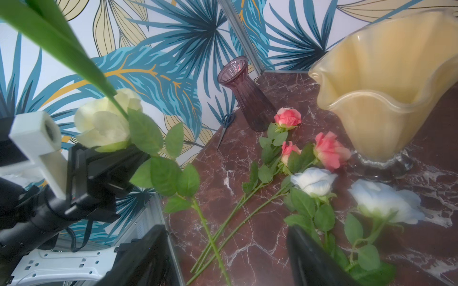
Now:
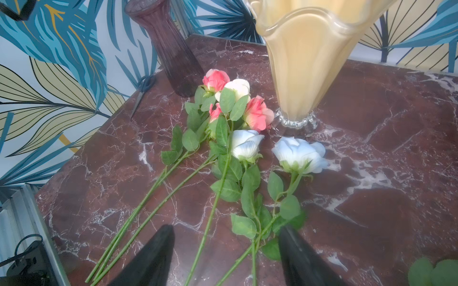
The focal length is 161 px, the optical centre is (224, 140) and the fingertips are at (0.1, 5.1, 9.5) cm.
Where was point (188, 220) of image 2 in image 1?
[263, 244]
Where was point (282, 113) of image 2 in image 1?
[360, 153]
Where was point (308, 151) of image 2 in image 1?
[394, 199]
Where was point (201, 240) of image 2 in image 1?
[274, 266]
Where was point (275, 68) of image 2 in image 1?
[343, 123]
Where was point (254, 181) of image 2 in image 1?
[328, 221]
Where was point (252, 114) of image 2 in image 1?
[323, 152]
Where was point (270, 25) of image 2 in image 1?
[331, 102]
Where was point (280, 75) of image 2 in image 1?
[349, 129]
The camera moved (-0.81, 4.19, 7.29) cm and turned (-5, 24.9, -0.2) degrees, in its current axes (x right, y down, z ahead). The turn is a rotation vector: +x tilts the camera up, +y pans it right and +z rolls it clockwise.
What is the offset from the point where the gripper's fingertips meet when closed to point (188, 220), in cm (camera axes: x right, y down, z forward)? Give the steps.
In image 1: (263, 244)
Lens distortion: small
With the camera's turn undone = (263, 244) rotated by (5, -24.9, 0.2) degrees = (191, 224)
Parallax in y = 224 - 220 = 4 px, too small to triangulate
Depth ≈ 31.1 cm
Right of the camera ≈ -7.1 cm
Down from the camera ≈ 14.3 cm
Offset = (right, down, depth) - fingertips = (-7.1, 14.3, 31.1) - (0.1, 5.1, 9.5) = (-7.2, 9.2, 21.6) cm
Would the fingertips close on that exact spot? no
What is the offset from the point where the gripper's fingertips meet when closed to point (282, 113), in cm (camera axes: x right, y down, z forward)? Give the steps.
In image 1: (360, 153)
Lens distortion: small, but non-square pixels can throw off triangulation
Depth ≈ 31.4 cm
Right of the camera ≈ 11.3 cm
Down from the camera ≈ -4.9 cm
Offset = (right, down, depth) - fingertips = (11.3, -4.9, 31.4) - (0.1, 5.1, 9.5) = (11.2, -10.0, 21.9) cm
Would the fingertips close on that exact spot? no
